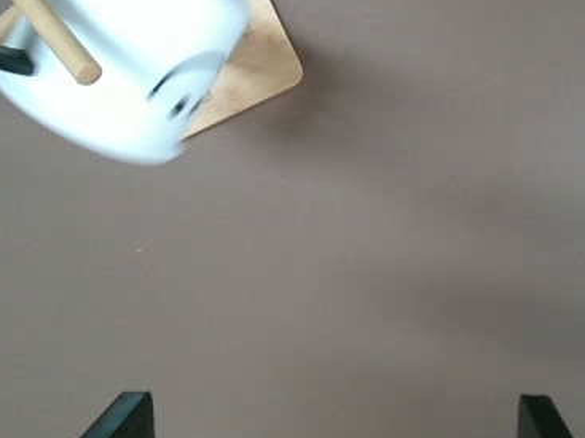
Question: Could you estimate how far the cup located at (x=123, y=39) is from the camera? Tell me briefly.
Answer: The cup located at (x=123, y=39) lies at roughly 26.7 cm from the camera.

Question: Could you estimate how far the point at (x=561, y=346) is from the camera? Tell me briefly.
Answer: The point at (x=561, y=346) lies at roughly 54.9 cm from the camera.

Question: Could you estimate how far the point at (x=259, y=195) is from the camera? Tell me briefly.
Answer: The point at (x=259, y=195) lies at roughly 56.5 cm from the camera.

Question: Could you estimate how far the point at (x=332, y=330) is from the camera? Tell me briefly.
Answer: The point at (x=332, y=330) lies at roughly 57.4 cm from the camera.

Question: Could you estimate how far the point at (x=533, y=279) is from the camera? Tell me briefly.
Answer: The point at (x=533, y=279) lies at roughly 54.4 cm from the camera.

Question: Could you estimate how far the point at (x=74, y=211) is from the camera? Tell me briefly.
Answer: The point at (x=74, y=211) lies at roughly 58.9 cm from the camera.

